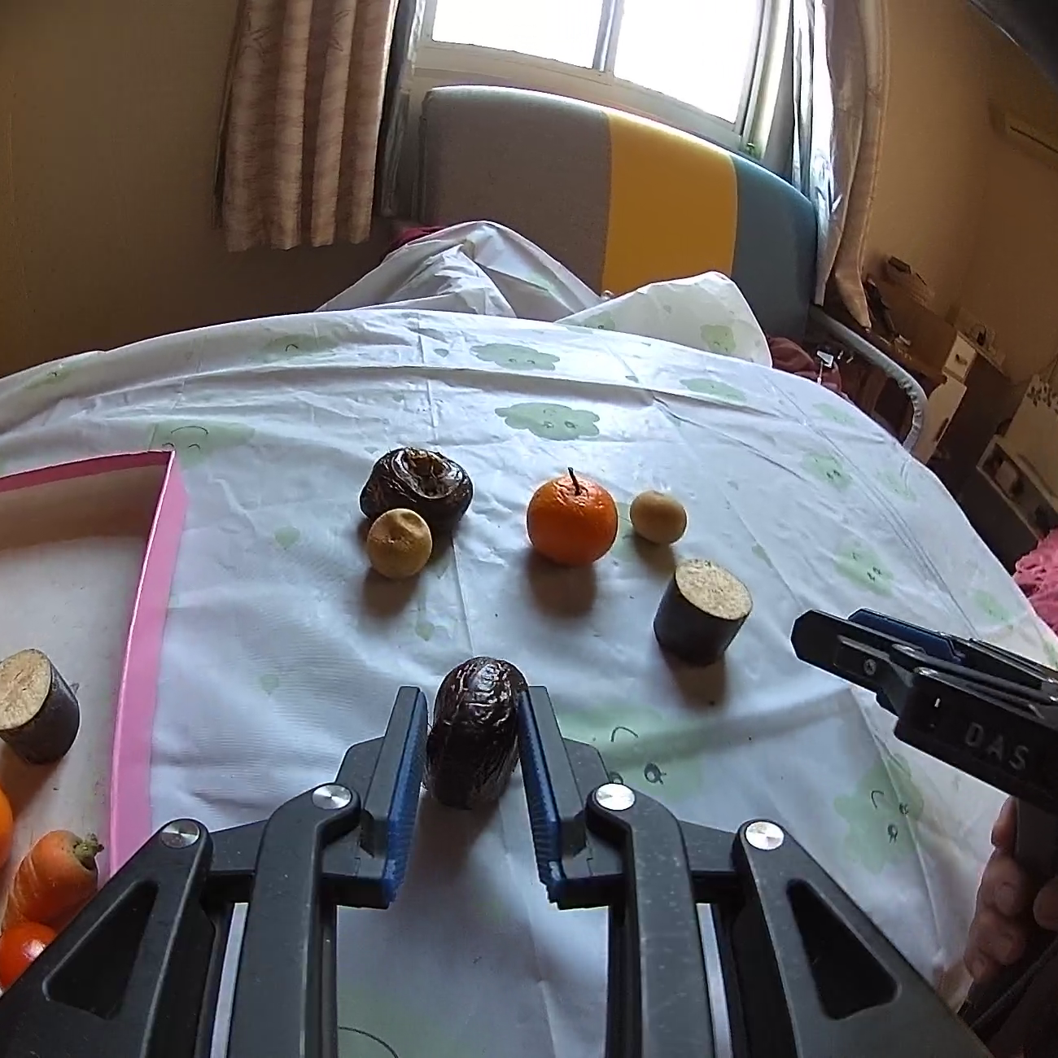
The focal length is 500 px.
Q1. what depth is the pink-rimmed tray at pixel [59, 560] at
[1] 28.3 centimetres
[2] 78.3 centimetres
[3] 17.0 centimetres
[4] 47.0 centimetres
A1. 3

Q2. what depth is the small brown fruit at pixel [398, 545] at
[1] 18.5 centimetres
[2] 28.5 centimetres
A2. 1

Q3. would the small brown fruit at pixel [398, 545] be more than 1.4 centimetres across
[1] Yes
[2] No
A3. 1

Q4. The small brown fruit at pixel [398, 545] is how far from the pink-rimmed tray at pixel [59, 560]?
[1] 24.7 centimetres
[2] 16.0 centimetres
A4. 2

